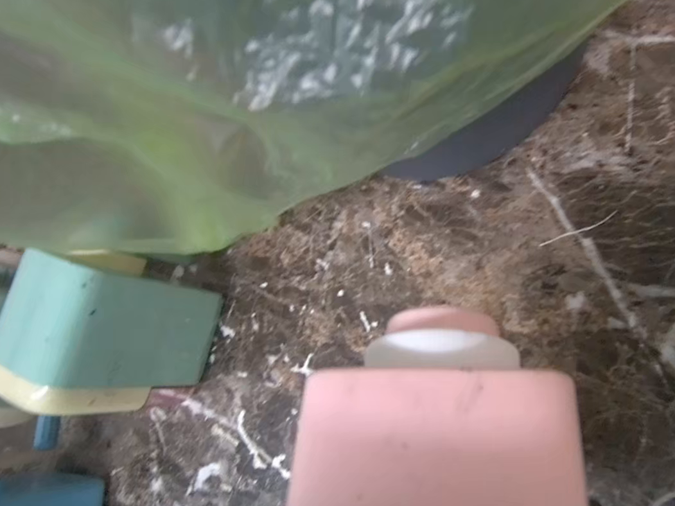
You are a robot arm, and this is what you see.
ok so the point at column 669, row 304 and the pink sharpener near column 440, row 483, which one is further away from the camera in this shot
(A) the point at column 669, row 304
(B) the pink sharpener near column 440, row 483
(A)
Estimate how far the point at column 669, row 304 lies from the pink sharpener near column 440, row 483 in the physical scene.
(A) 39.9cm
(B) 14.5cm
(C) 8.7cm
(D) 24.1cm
(B)
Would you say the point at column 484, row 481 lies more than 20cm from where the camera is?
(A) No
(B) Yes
(A)
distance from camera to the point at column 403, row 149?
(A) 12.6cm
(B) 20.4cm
(A)
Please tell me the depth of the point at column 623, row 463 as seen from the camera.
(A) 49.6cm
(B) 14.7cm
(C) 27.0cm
(B)
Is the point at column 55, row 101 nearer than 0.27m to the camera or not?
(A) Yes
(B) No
(A)
